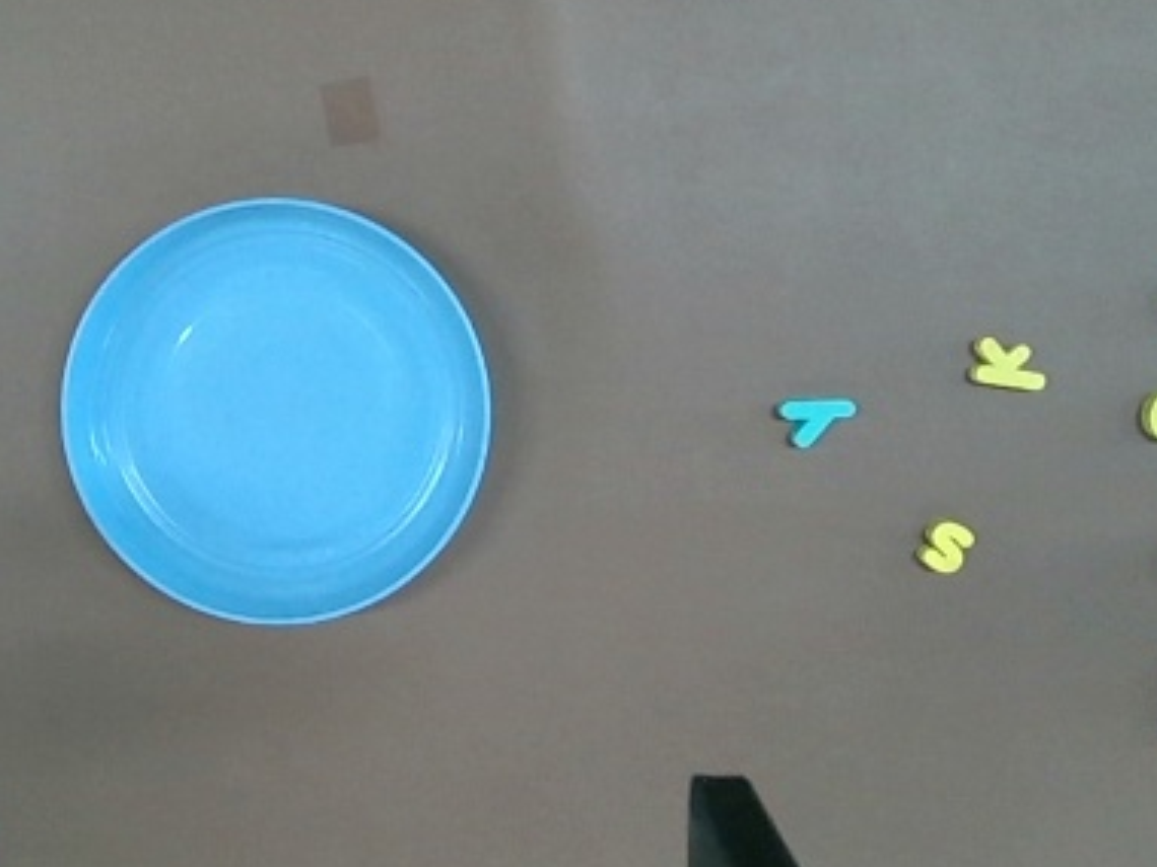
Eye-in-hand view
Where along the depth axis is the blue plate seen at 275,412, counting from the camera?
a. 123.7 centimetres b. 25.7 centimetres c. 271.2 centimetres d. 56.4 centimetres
d. 56.4 centimetres
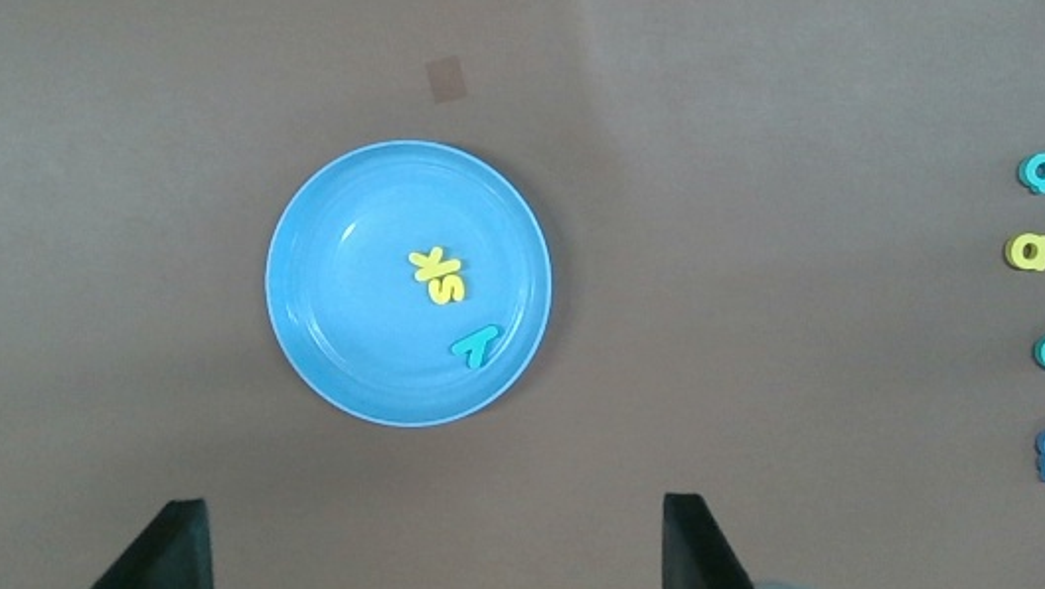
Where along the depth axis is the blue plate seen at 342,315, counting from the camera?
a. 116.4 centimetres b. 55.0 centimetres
b. 55.0 centimetres
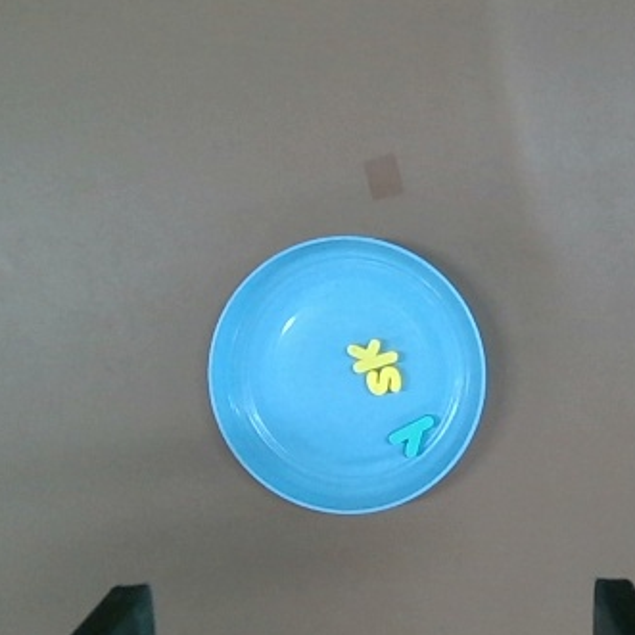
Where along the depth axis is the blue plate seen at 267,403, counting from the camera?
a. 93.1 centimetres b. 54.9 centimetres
b. 54.9 centimetres
